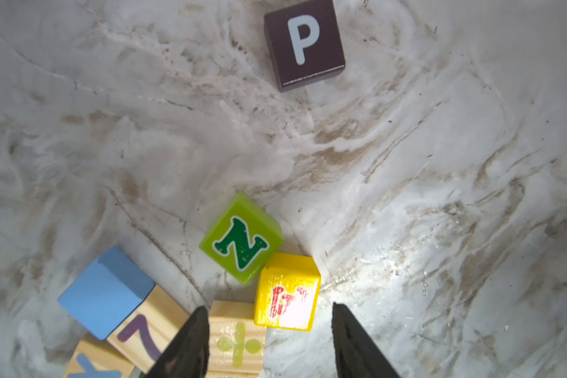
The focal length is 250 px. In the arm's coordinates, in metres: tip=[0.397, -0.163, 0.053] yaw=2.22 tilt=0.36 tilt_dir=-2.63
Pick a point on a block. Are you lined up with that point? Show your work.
Block: pixel (242, 240)
Spot straight below the gripper: (270, 286)
Gap right in the image: about -0.014 m
Gap up in the image: about 0.022 m
Image right, in the arm's axes = (cos(yaw), sin(yaw)) = (cos(2.22), sin(2.22)) = (-0.605, 0.797)
Image up, in the arm's axes = (-sin(yaw), cos(yaw)) = (-0.797, -0.605)
Move = gap right * image right + gap up * image up = -0.014 * (-0.605, 0.797) + 0.022 * (-0.797, -0.605) = (-0.009, -0.024) m
New position = tip + move = (0.397, -0.163) + (-0.009, -0.024) = (0.388, -0.187) m
Length of the move = sqrt((-0.009)^2 + (-0.024)^2) = 0.026 m
Lined up (within 0.02 m)? 0.026 >= 0.02, so no
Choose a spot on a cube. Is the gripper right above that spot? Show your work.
Cube: pixel (303, 37)
Spot straight below the gripper: (270, 286)
Gap right in the image: about 0.013 m
Gap up in the image: about 0.105 m
Image right, in the arm's axes = (cos(yaw), sin(yaw)) = (cos(2.22), sin(2.22)) = (-0.605, 0.797)
Image up, in the arm's axes = (-sin(yaw), cos(yaw)) = (-0.797, -0.605)
Move = gap right * image right + gap up * image up = 0.013 * (-0.605, 0.797) + 0.105 * (-0.797, -0.605) = (-0.092, -0.053) m
New position = tip + move = (0.397, -0.163) + (-0.092, -0.053) = (0.305, -0.216) m
Length of the move = sqrt((-0.092)^2 + (-0.053)^2) = 0.106 m
Lined up (within 0.02 m)? 0.106 >= 0.02, so no
